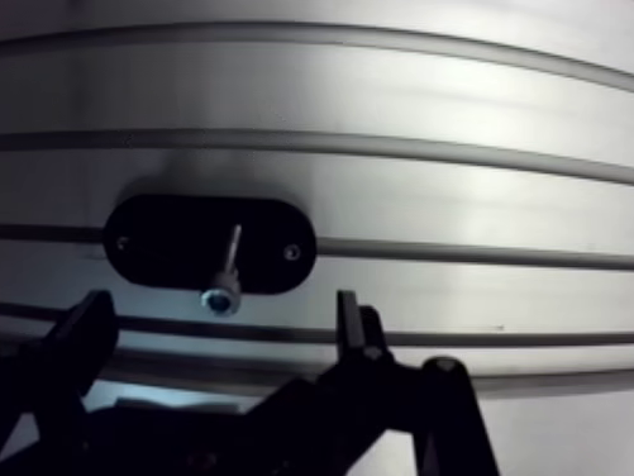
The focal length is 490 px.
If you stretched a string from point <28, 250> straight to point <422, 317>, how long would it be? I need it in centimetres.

21.8 cm

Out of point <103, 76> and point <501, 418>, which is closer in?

point <103, 76>

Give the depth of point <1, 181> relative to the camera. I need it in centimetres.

22.1 cm

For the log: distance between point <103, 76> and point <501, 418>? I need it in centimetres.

28.7 cm

